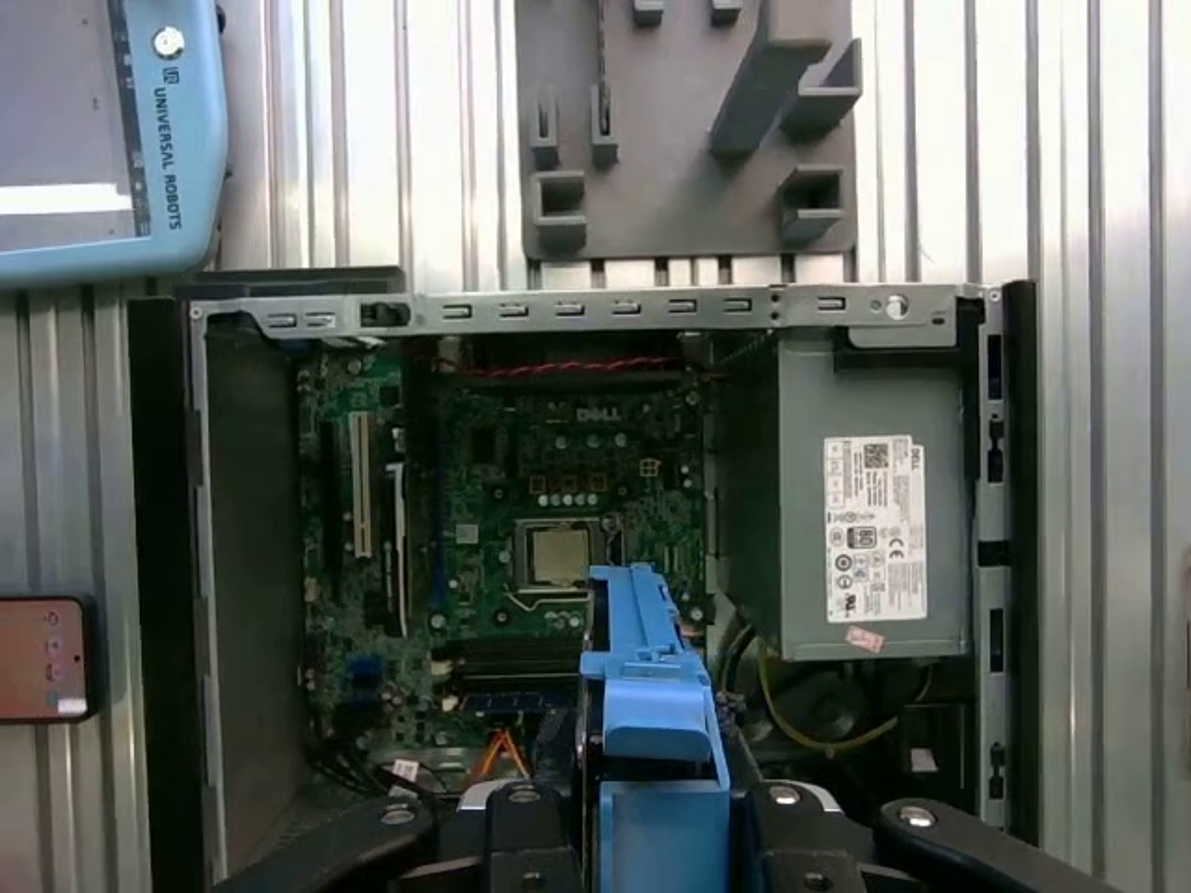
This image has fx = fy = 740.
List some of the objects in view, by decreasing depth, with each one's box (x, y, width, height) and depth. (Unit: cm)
1. green computer motherboard: [298, 348, 413, 404], 44.4 cm
2. black smartphone: [0, 595, 99, 129], 44.3 cm

